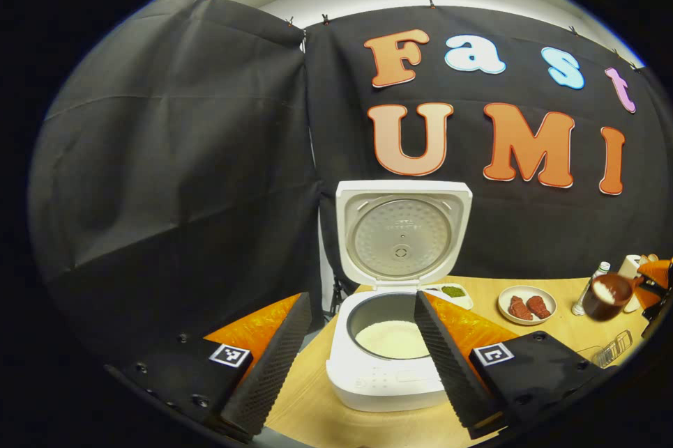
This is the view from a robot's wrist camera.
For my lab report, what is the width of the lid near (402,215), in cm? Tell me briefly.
For the lid near (402,215), the width is 23.2 cm.
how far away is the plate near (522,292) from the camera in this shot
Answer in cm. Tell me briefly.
The plate near (522,292) is at a depth of 52.5 cm.
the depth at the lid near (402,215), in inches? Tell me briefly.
The camera sees the lid near (402,215) at a depth of 14.8 in.
